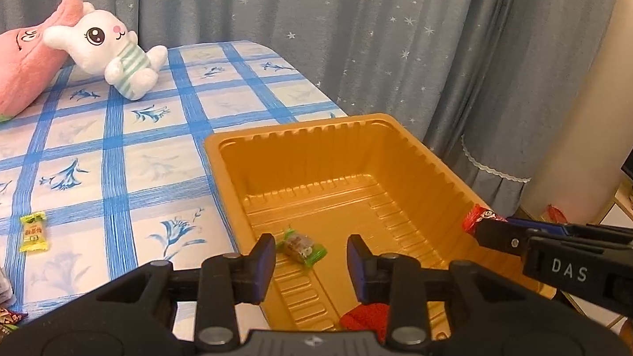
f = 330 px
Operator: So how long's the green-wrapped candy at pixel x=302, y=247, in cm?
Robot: Looks like 3.9 cm.
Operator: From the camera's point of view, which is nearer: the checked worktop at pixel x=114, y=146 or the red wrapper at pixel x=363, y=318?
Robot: That's the red wrapper.
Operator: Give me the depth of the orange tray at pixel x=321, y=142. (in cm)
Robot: Maybe 34.9 cm.
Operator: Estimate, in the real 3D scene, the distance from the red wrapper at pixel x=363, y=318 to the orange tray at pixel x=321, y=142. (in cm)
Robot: Looks like 18.7 cm.
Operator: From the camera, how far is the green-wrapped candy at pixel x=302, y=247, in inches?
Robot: The depth is 10.7 in.
